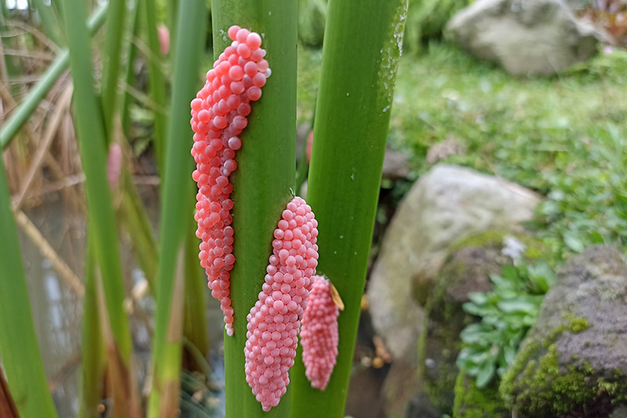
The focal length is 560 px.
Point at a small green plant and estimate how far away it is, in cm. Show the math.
Position in the image: (502, 319)
Edge pixels: (469, 374), (537, 261)
Size in pixels = sqrt((537 - 469)^2 + (374 - 261)^2) = 132 px
Real size: about 13.9 cm
Distance from the camera = focal length * real size / size in pixels = 560 * 13.9 / 132 = 59.0 cm
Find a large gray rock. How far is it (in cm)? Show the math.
Position in the image: (430, 242)
Edge pixels: (372, 322), (487, 176)
Size in pixels = sqrt((487 - 372)^2 + (322 - 176)^2) = 186 px
Real size: about 28.4 cm
Distance from the camera = focal length * real size / size in pixels = 560 * 28.4 / 186 = 85.5 cm
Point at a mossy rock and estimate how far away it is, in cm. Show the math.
Position in the image: (476, 264)
Edge pixels: (413, 293), (534, 238)
Size in pixels = sqrt((534 - 413)^2 + (293 - 238)^2) = 133 px
Real size: about 15.9 cm
Distance from the camera = focal length * real size / size in pixels = 560 * 15.9 / 133 = 66.9 cm
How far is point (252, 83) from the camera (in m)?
0.304
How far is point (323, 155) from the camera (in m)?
0.374
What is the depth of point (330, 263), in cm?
39.3
